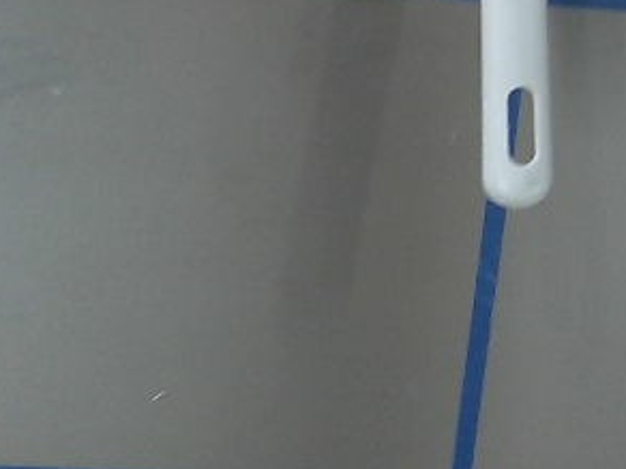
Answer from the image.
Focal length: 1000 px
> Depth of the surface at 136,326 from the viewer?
46.0 centimeters
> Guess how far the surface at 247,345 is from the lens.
46.5 centimeters
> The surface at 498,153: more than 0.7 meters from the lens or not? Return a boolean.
false
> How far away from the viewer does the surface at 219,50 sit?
42.1 centimeters
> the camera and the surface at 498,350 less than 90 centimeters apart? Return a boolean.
true
